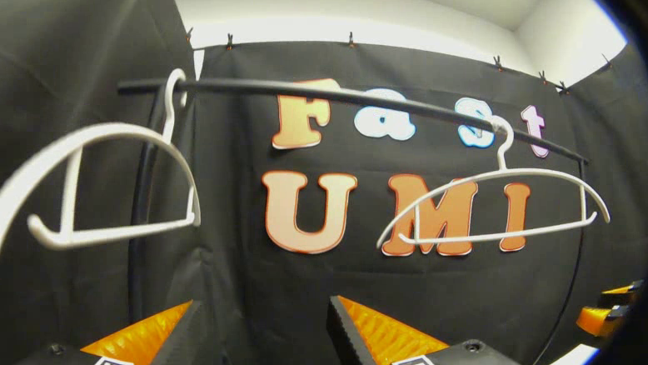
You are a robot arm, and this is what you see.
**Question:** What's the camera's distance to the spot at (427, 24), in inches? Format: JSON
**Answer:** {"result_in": 56.4}

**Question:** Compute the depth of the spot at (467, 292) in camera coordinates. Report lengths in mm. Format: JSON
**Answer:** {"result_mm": 833}

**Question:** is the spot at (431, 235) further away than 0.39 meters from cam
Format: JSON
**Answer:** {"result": true}

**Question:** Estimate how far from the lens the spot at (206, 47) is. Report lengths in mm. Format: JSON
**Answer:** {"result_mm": 987}

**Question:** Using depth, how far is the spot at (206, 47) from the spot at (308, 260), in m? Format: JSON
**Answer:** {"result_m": 1.113}

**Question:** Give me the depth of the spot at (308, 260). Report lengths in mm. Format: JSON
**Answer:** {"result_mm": 866}

